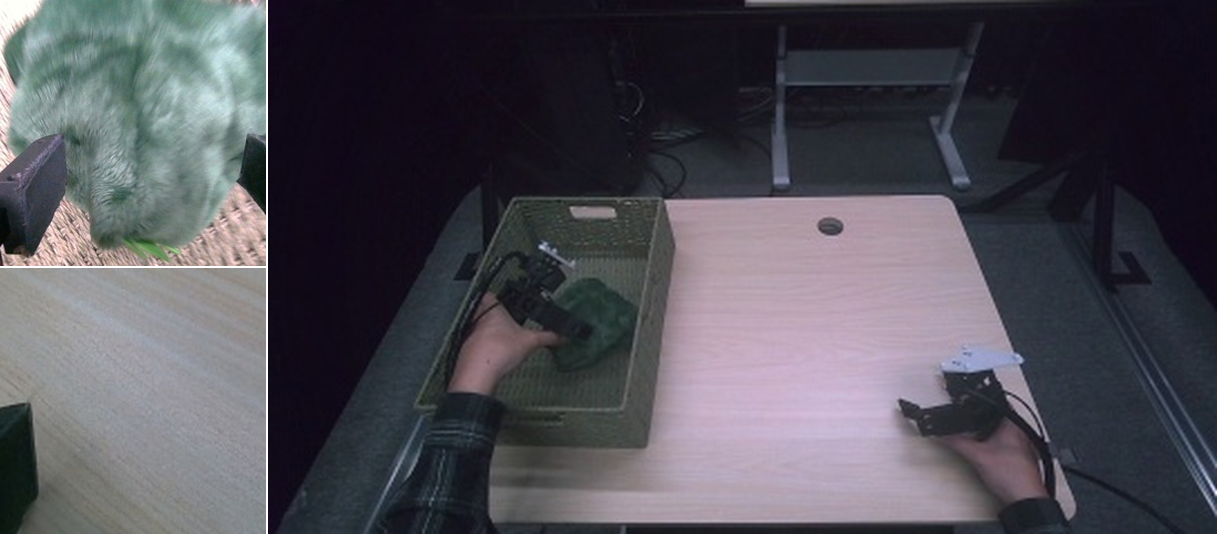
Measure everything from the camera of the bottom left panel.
depth to the wooden tabletop at (x=180, y=305) (meters):
0.123
the surface at (x=137, y=531) camera range (meters):
0.095
measured distance the surface at (x=212, y=449) to the wooden tabletop at (x=180, y=305) (meters):
0.046
the surface at (x=158, y=426) to the surface at (x=137, y=531) dist (meters):
0.026
